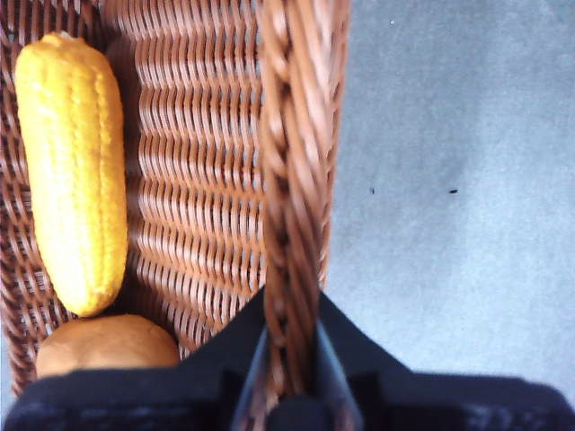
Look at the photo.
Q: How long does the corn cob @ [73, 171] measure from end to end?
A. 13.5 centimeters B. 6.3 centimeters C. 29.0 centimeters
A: A
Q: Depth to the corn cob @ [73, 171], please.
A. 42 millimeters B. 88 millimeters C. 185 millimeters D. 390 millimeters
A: C
